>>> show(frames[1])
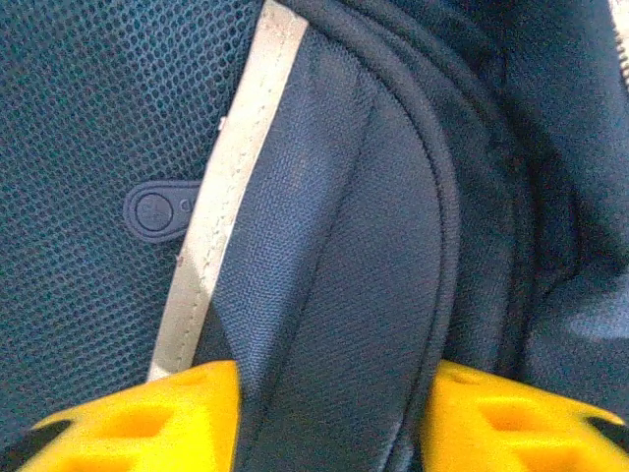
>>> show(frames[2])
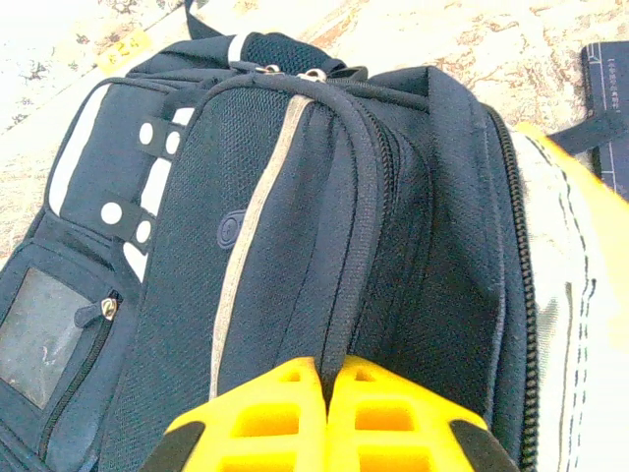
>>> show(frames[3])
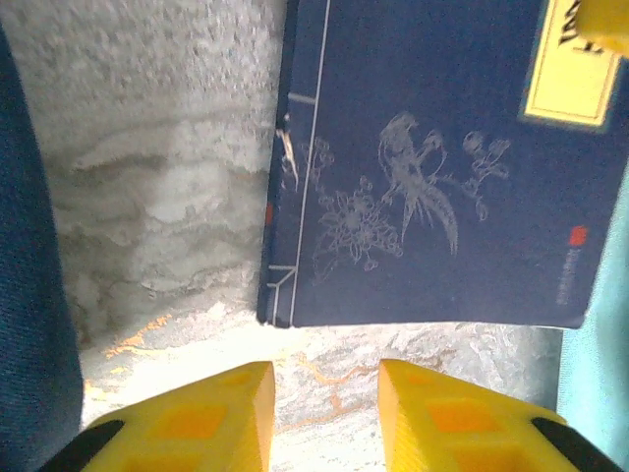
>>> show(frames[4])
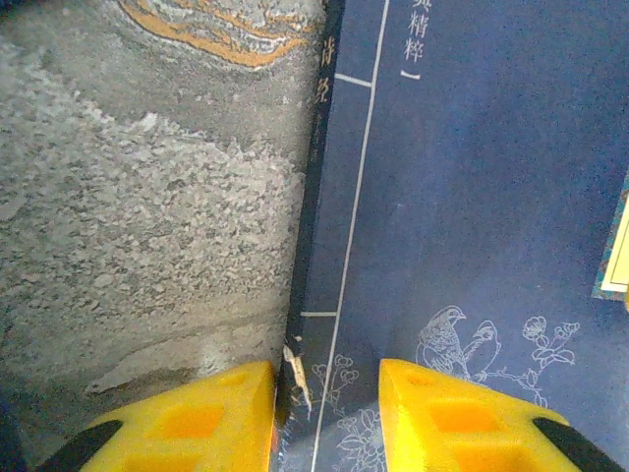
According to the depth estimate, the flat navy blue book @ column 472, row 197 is 0.093 metres from the camera.
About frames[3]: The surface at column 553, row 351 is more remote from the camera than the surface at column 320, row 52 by 0.092 metres.
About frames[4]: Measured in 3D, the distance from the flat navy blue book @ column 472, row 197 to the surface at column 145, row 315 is 0.079 metres.
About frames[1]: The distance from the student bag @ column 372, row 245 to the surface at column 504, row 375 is 0.042 metres.
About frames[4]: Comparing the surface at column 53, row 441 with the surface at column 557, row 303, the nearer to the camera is the surface at column 53, row 441.
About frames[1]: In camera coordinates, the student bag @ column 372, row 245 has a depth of 0.082 metres.
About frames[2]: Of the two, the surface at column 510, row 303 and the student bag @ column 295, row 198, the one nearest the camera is the surface at column 510, row 303.
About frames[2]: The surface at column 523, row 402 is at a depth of 0.082 metres.
